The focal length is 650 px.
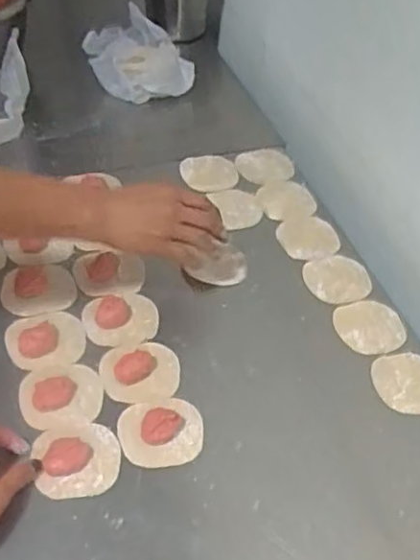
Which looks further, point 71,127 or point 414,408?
point 71,127

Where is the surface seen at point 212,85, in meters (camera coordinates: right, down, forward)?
(0.006, -0.333, 1.166)

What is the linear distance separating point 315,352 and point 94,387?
23.6cm

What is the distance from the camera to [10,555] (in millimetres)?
530

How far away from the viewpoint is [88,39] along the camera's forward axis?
987 millimetres

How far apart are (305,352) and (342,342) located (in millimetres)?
47

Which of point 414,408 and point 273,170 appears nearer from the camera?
point 414,408

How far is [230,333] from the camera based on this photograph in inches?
28.00

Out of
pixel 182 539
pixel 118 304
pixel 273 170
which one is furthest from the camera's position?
pixel 273 170

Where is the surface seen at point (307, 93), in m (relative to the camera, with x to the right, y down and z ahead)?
(0.161, -0.305, 1.098)

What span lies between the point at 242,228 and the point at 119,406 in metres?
0.306

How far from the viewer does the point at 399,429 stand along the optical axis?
2.077 ft

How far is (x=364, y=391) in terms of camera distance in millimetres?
663

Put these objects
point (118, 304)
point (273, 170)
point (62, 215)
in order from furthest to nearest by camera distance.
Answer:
point (273, 170) → point (118, 304) → point (62, 215)

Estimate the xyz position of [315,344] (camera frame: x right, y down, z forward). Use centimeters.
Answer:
(11.6, 7.1, 70.3)

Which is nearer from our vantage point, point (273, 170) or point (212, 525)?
point (212, 525)

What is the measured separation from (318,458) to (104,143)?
57.1 cm

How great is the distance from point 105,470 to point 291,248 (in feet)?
1.217

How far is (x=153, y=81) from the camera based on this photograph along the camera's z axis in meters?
1.000

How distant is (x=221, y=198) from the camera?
2.884 ft

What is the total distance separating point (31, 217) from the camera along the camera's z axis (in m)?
0.611

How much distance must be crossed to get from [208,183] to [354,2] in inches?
13.82

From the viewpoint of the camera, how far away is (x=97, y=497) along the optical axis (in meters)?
0.572
